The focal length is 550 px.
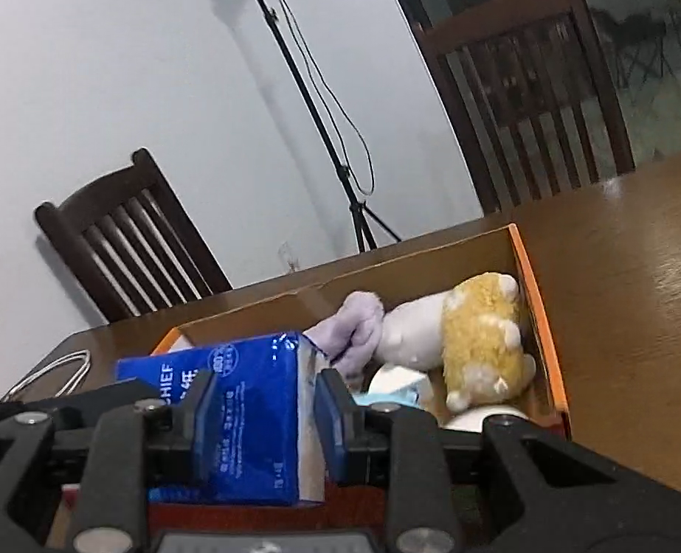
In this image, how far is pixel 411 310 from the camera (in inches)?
15.92

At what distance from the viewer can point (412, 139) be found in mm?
1887

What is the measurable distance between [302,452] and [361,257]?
1.773 feet

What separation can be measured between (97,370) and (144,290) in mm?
383

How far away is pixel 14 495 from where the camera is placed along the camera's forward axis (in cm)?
6.0

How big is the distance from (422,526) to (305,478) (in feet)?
0.247

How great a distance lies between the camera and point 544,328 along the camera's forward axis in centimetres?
28.0

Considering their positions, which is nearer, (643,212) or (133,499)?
(133,499)

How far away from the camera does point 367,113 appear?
1.863 metres

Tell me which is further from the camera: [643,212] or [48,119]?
[48,119]

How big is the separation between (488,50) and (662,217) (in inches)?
31.57

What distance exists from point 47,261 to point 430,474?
100.9 centimetres

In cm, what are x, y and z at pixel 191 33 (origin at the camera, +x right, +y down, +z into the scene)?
(-46.4, -78.3, 159.5)

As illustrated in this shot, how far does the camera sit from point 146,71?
1.328 m

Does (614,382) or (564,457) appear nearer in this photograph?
(564,457)

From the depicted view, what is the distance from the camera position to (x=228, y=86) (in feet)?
5.657

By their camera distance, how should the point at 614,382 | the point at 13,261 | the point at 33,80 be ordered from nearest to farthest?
the point at 614,382 → the point at 13,261 → the point at 33,80

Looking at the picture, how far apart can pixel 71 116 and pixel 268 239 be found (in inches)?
31.47

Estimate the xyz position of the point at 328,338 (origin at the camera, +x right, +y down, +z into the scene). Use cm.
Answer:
(-0.9, 4.7, 41.6)

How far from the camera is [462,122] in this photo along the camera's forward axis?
1206mm

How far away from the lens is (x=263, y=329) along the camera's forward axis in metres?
0.493

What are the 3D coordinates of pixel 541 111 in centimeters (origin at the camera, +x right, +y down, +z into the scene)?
(48.9, -38.3, 120.6)

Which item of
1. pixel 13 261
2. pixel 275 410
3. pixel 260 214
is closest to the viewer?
pixel 275 410
